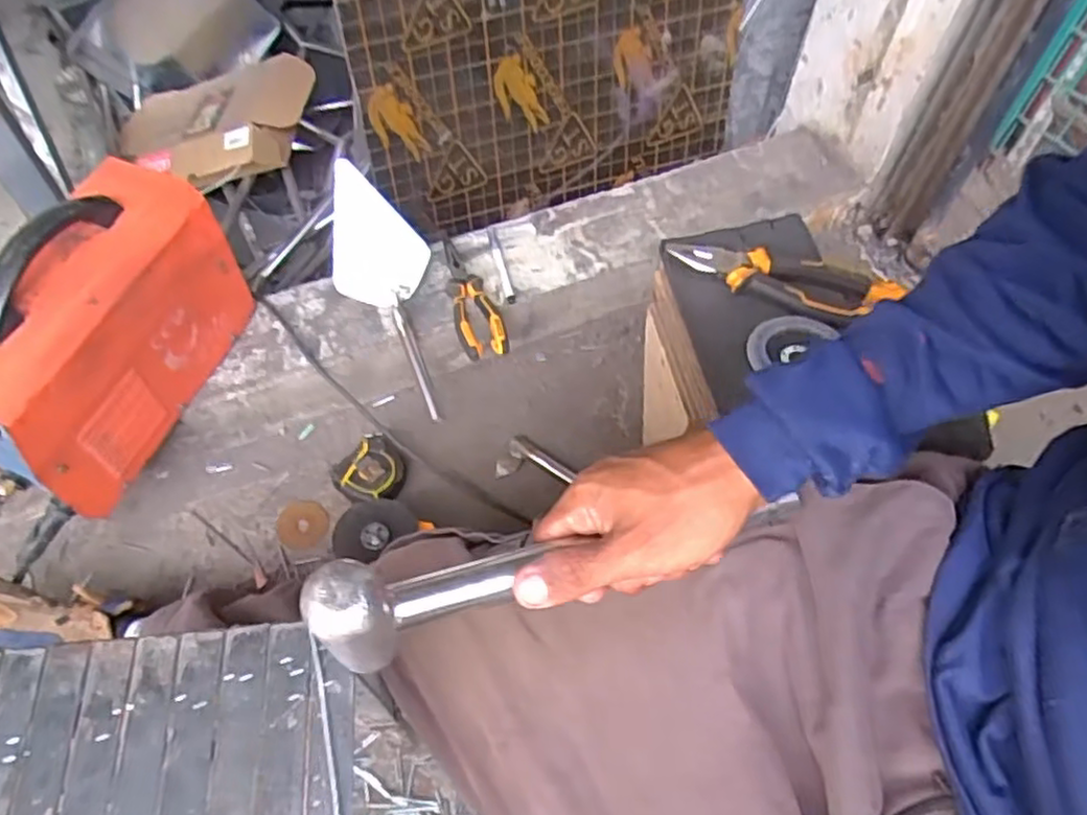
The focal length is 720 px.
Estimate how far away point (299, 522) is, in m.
0.883
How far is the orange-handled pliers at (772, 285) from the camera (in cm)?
62.7
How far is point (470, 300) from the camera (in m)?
0.897
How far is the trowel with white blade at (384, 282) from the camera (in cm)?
89.5
